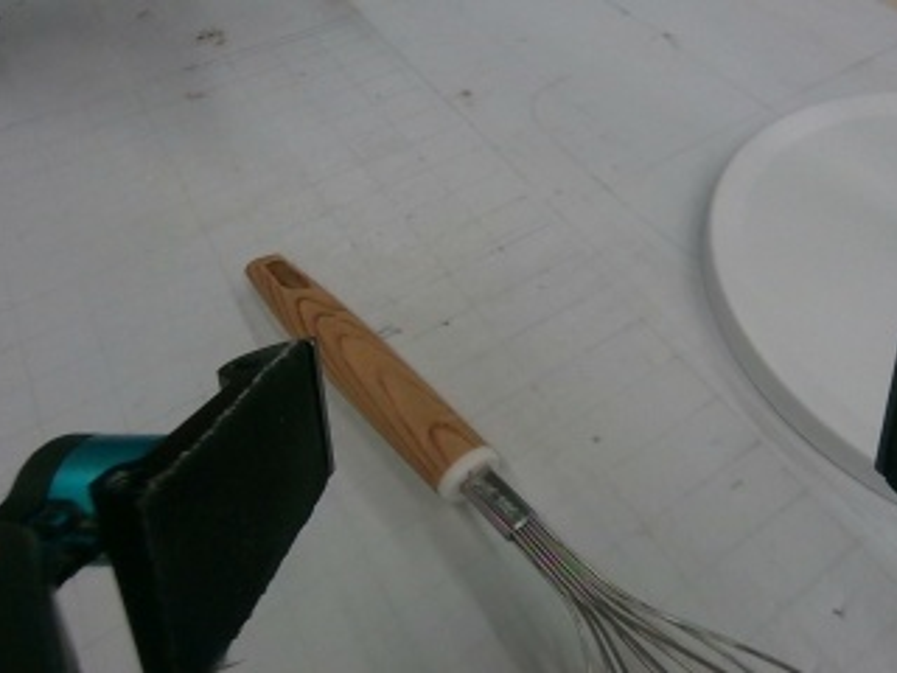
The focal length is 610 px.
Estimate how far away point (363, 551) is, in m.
0.173
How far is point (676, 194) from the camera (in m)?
0.258
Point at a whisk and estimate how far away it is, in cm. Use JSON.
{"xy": [634, 637], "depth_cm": 15.9}
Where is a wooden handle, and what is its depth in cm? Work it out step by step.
Pixel: (433, 438)
Opposite edges: (336, 385), (381, 340)
Span in pixels = sqrt((381 - 336)^2 + (385 - 340)^2) = 64 px
True span ≈ 1.9 cm
Depth = focal length * true span / span in pixels = 610 * 1.9 / 64 = 18.1 cm
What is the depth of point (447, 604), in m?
0.164
